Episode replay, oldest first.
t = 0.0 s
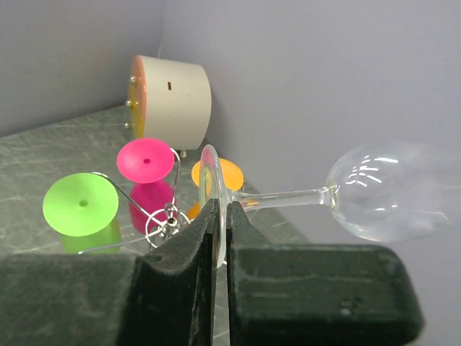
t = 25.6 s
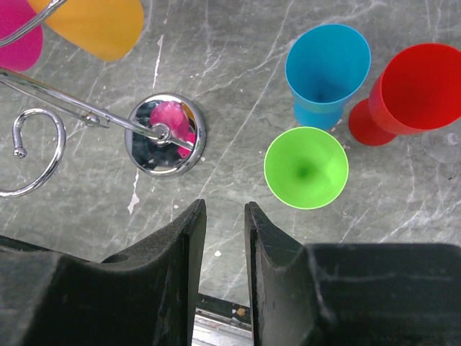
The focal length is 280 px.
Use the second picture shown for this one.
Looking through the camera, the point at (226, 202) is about four hundred sixty-nine millimetres away.
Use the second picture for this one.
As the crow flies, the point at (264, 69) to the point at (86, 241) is four hundred forty-five millimetres.
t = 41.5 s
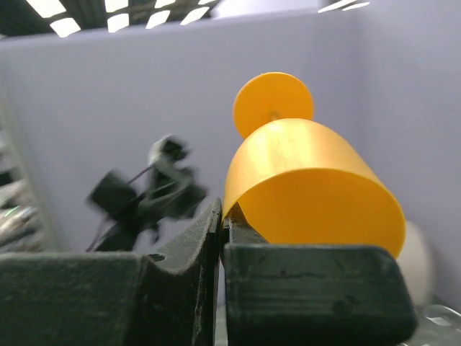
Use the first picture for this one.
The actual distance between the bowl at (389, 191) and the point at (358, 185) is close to eighteen millimetres.
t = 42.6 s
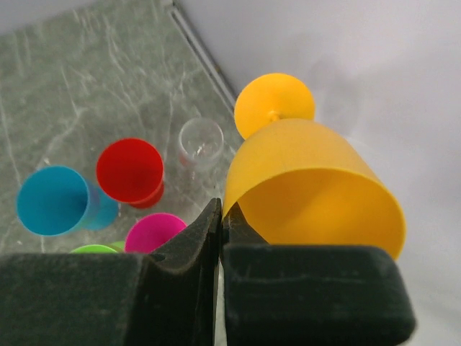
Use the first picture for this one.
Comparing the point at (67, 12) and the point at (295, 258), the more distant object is the point at (67, 12).
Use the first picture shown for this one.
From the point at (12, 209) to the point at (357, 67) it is seven hundred seventy-two millimetres.
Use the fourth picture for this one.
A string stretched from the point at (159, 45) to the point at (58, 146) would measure two hundred seventy-seven millimetres.
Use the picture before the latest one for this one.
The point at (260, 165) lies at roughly one hundred thirty millimetres from the camera.
